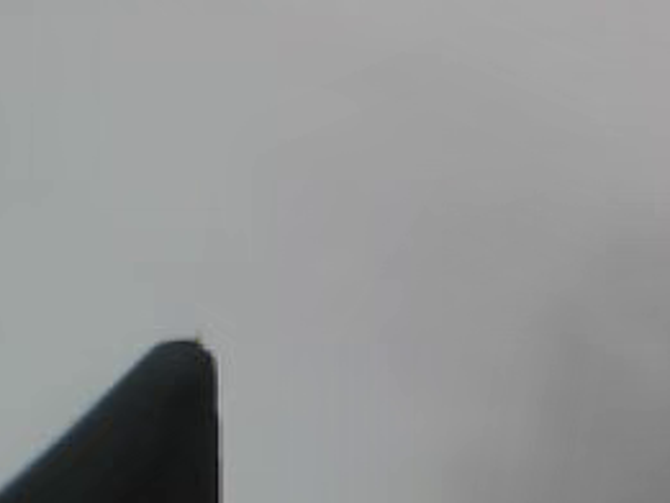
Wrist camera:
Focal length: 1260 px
**Question:** Estimate the camera's range to the spot at <111, 363>.
A: 0.217 m B: 0.378 m
**Answer:** B

**Question:** Estimate the camera's range to the spot at <250, 247>.
A: 0.092 m B: 0.364 m C: 0.183 m
**Answer:** B

**Question:** How far from the spot at <193, 6> is the spot at <111, 363>?
A: 0.203 m B: 0.106 m
**Answer:** B

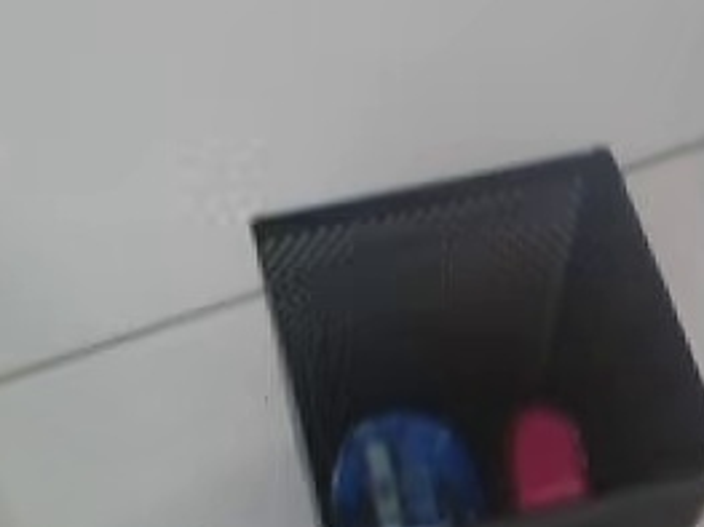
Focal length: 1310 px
**Question:** Estimate the camera's range to the spot at <480, 255>.
A: 0.271 m B: 0.549 m C: 0.134 m D: 1.112 m
**Answer:** A

**Question:** Estimate the camera's range to the spot at <547, 445>.
A: 0.679 m B: 0.309 m
**Answer:** B

**Question:** How far from the spot at <547, 445> is the spot at <137, 450>?
A: 0.063 m B: 0.106 m
**Answer:** B

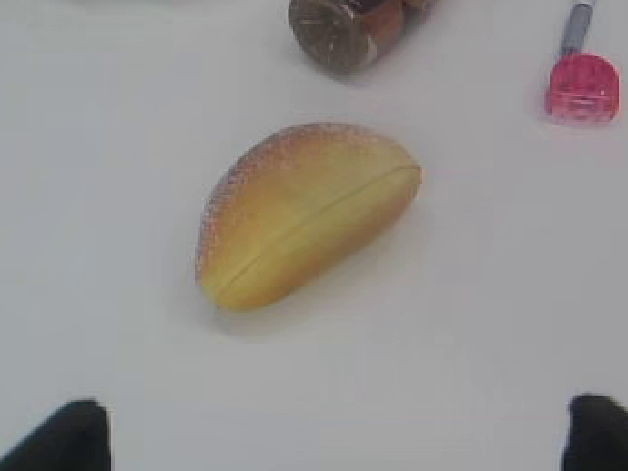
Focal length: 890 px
**Question:** Estimate the camera's range to the spot at <364, 255>.
A: 0.436 m B: 0.645 m
**Answer:** A

**Question:** Estimate the camera's range to the spot at <454, 126>.
A: 0.487 m B: 1.012 m
**Answer:** A

**Question:** How far from the spot at <394, 275> is the spot at <521, 433>?
A: 0.023 m B: 0.047 m C: 0.195 m D: 0.096 m
**Answer:** D

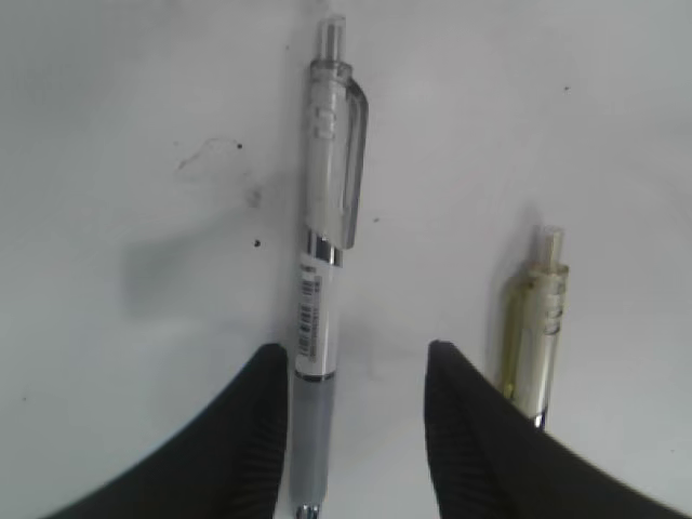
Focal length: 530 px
**Question:** Estimate the camera's range to the spot at <292, 231>.
A: 0.315 m B: 0.680 m C: 0.068 m D: 0.146 m
**Answer:** D

**Question:** Estimate the camera's range to the spot at <318, 37>.
A: 0.033 m B: 0.282 m C: 0.067 m D: 0.138 m
**Answer:** D

**Question:** How far from the spot at <675, 125> is the spot at <292, 231>?
A: 0.116 m B: 0.066 m C: 0.203 m
**Answer:** A

